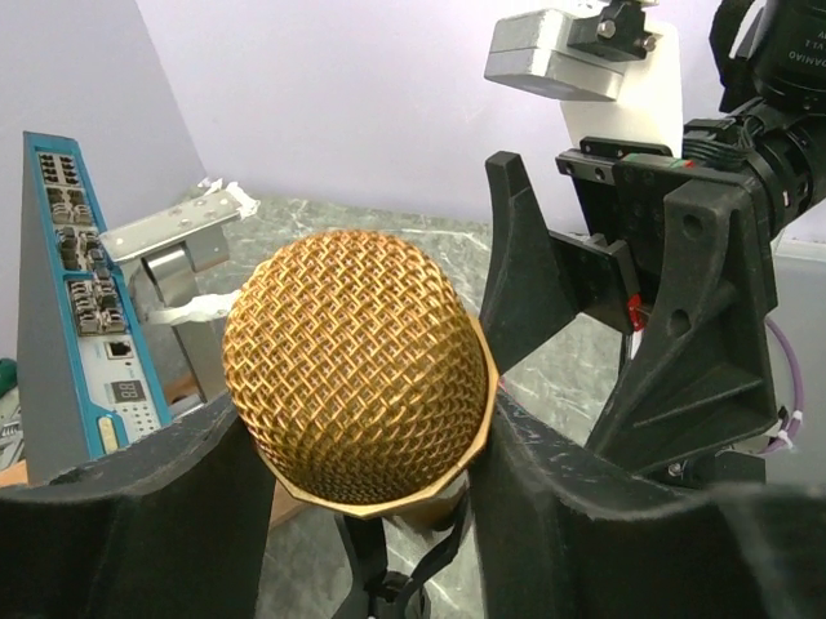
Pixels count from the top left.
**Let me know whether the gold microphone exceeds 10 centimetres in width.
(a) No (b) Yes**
(a) No

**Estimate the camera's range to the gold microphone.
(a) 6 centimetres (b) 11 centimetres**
(b) 11 centimetres

